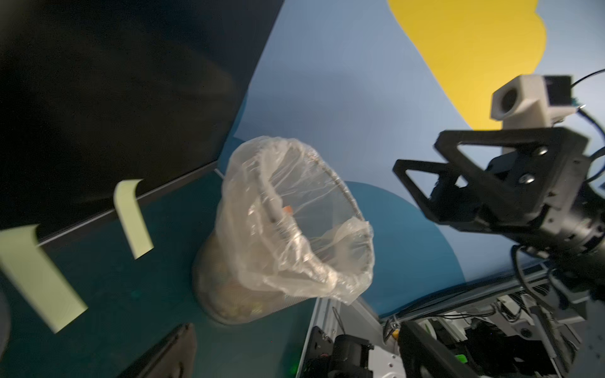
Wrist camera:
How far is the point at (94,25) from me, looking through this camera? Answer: ~0.098 m
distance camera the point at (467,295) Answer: ~0.606 m
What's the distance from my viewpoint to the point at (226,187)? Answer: ~0.260 m
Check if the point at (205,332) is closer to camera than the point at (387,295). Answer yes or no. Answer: yes
